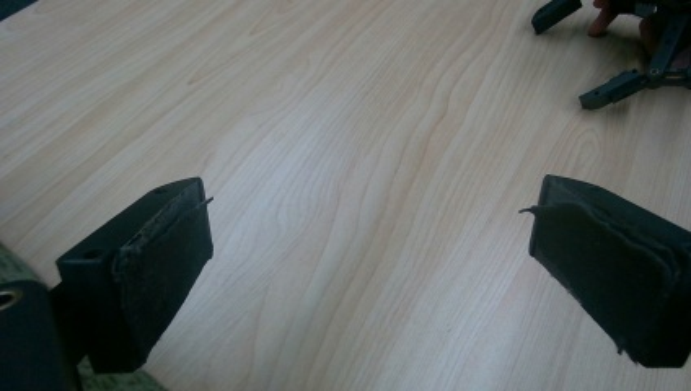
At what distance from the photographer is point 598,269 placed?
0.071m

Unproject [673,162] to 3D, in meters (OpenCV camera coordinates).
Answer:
(0.264, -0.027, 0.282)

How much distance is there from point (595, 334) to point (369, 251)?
150 millimetres

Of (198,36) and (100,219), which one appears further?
(198,36)

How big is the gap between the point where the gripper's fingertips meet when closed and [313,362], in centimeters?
13.5

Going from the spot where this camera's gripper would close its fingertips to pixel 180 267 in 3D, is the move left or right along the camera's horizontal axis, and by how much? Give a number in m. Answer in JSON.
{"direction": "left", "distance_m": 0.046}

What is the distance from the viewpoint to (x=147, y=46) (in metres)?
0.309

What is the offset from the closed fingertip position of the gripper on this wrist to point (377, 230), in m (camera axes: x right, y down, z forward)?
(0.012, 0.022, 0.131)

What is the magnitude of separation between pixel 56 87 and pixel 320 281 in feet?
0.874

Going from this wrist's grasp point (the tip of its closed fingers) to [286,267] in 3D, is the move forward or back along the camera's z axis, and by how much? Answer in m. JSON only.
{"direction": "forward", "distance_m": 0.116}

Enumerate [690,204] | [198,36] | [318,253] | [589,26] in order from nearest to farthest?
1. [318,253]
2. [690,204]
3. [198,36]
4. [589,26]

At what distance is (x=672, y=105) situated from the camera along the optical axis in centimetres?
31.1

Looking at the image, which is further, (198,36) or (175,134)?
(198,36)

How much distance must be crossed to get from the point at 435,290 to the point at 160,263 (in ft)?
0.618

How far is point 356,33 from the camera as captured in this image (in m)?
0.331

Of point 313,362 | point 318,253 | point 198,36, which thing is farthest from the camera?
point 198,36

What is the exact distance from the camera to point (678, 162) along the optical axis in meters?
0.283

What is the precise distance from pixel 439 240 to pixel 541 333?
0.273ft

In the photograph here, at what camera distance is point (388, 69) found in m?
0.312

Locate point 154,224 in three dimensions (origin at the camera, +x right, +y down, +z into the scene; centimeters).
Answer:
(-3.8, 0.6, 7.0)

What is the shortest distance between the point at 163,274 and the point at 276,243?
0.537 feet

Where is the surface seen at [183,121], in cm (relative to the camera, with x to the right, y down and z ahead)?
(-12.7, -5.8, 27.5)

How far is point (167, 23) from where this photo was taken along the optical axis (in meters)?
0.323

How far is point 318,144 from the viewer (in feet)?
0.892

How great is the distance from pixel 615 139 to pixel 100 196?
1.305 feet

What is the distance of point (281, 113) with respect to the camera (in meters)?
0.284

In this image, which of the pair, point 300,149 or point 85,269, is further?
point 300,149
